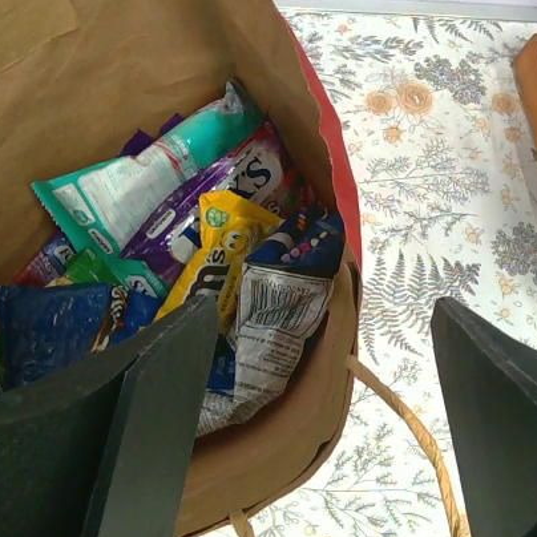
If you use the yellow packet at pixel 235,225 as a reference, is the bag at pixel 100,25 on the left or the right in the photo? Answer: Left.
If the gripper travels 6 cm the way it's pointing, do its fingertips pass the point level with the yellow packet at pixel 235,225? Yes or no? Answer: No.
